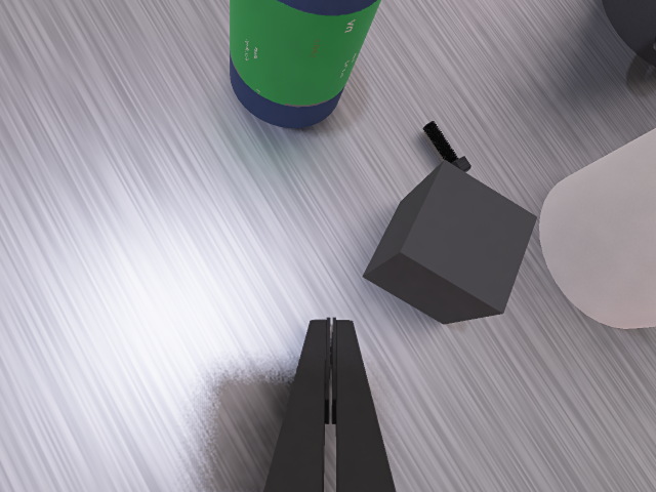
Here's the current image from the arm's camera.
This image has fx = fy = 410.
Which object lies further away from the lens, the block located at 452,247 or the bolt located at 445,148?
Of the block located at 452,247 and the bolt located at 445,148, the one with the larger depth is the bolt.
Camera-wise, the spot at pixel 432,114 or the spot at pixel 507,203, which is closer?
Depth-wise, of the spot at pixel 432,114 and the spot at pixel 507,203, the nearer is the spot at pixel 507,203.
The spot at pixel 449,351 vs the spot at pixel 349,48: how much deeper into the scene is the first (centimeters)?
The distance from the camera to the spot at pixel 449,351 minus the distance to the spot at pixel 349,48 comes out to 2.5 centimetres.
